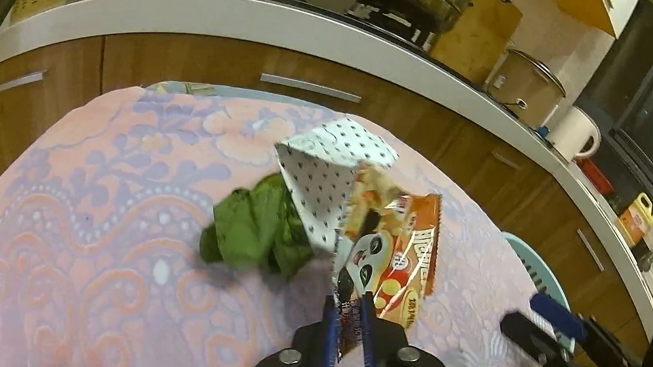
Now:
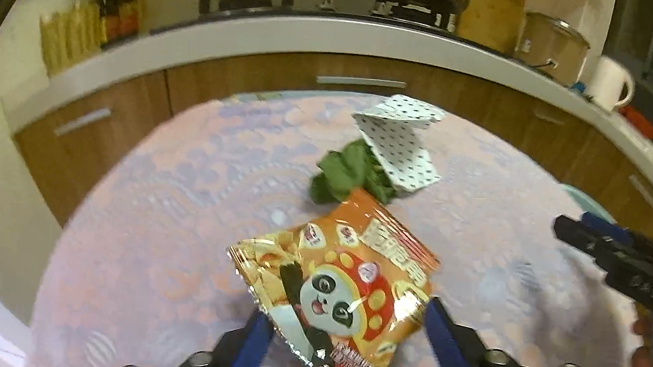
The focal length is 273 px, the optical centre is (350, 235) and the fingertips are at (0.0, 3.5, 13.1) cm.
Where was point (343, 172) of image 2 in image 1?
[245, 226]
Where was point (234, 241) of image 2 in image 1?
[108, 298]
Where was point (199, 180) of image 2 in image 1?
[87, 199]
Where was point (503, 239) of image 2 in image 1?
[439, 320]
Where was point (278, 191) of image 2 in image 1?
[167, 231]
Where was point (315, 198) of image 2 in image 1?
[204, 255]
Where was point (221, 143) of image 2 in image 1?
[125, 147]
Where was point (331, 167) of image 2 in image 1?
[228, 219]
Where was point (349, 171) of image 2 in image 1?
[254, 224]
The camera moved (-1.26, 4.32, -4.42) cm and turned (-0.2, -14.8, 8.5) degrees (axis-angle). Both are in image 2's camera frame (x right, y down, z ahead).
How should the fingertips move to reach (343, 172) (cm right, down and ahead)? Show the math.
Same point in image 1: (245, 226)
Lens distortion: small
Corrected for the turn = (245, 226) rotated by (0.2, 14.8, -8.5) degrees = (320, 235)
Parallax in y = 235 - 172 = 63 px
Pixels from centre = 235 - 235 = 0 px
Depth = (focal length * move down - pixels from centre * move ahead) / parallax = (273 * 4.32 - 0 * (-4.42)) / 63 = (1179.36 - 0) / 63 = 1179.36 / 63 = 18.7 cm
Right of the camera = (x - centre x) * depth / focal length = (343 - 350) * 18.7 / 273 = -0.5 cm
Down from the camera = (y - centre y) * depth / focal length = (172 - 235) * 18.7 / 273 = -4.3 cm
Offset = (right, down, depth) - fingertips = (-0.5, -4.3, 18.7) - (0.0, 3.5, 13.1) = (-0.5, -7.8, 5.6) cm
Between the fingers? no
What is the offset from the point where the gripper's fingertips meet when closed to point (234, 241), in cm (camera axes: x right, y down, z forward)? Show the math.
Same point in image 1: (108, 298)
Lens distortion: too large to triangulate
Depth ≈ 16.3 cm
Right of the camera ≈ -7.4 cm
Down from the camera ≈ 0.3 cm
Offset = (right, down, depth) - fingertips = (-7.4, 0.3, 16.3) - (0.0, 3.5, 13.1) = (-7.4, -3.2, 3.2) cm
Between the fingers? no
